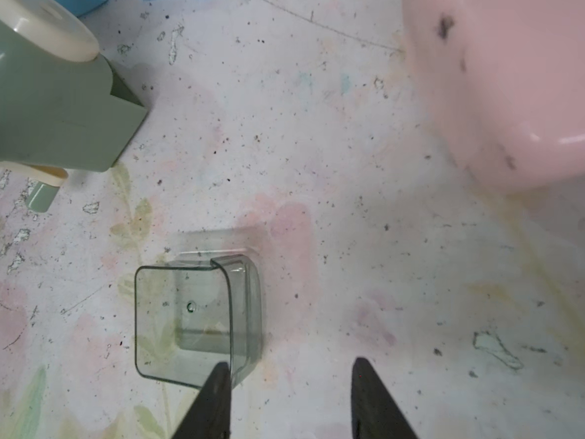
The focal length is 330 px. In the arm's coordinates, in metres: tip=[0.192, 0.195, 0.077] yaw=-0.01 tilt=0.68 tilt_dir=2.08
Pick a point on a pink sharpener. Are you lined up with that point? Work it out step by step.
Pink sharpener: at (579, 37)
Where the gripper would land if it went straight down: (341, 323)
Gap right in the image ≈ 0.066 m
Gap up in the image ≈ 0.075 m
Image right, in the arm's axes = (cos(yaw), sin(yaw)) = (cos(-0.01), sin(-0.01)) = (1.000, -0.010)
Image up, in the arm's axes = (-sin(yaw), cos(yaw)) = (0.010, 1.000)
Move = gap right × image right + gap up × image up = 0.066 × (1.000, -0.010) + 0.075 × (0.010, 1.000) = (0.067, 0.074) m
New position = tip + move = (0.192, 0.195) + (0.067, 0.074) = (0.259, 0.269) m
Length of the move = √(0.067² + 0.074²) = 0.100 m
Lined up (within 0.02 m)? 0.100 ≥ 0.02, so no
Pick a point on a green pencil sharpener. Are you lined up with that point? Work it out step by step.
Green pencil sharpener: at (17, 99)
Where the gripper would land if it went straight down: (341, 323)
Gap right in the image ≈ -0.125 m
Gap up in the image ≈ 0.091 m
Image right, in the arm's axes = (cos(yaw), sin(yaw)) = (cos(-0.01), sin(-0.01)) = (1.000, -0.010)
Image up, in the arm's axes = (-sin(yaw), cos(yaw)) = (0.010, 1.000)
Move = gap right × image right + gap up × image up = -0.125 × (1.000, -0.010) + 0.091 × (0.010, 1.000) = (-0.124, 0.092) m
New position = tip + move = (0.192, 0.195) + (-0.124, 0.092) = (0.068, 0.287) m
Length of the move = √((-0.124)² + 0.092²) = 0.154 m
Lined up (within 0.02 m)? 0.154 ≥ 0.02, so no
